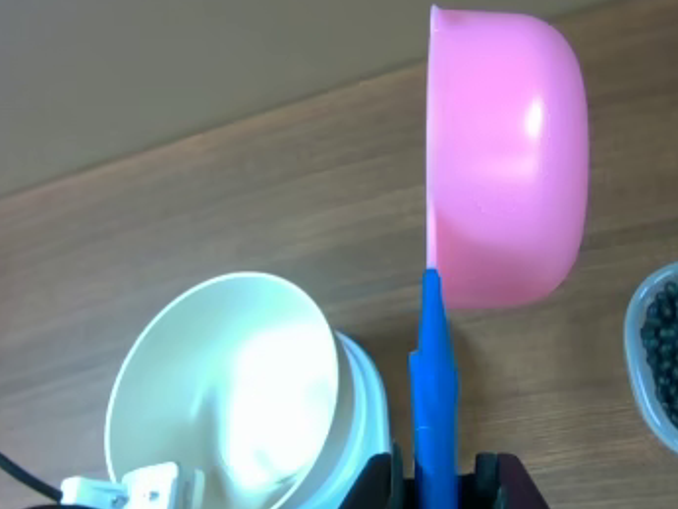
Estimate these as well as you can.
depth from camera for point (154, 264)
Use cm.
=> 64.3
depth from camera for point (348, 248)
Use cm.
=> 54.7
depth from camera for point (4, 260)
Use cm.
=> 74.9
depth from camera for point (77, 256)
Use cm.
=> 70.0
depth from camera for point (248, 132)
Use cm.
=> 66.6
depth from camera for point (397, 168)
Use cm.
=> 56.0
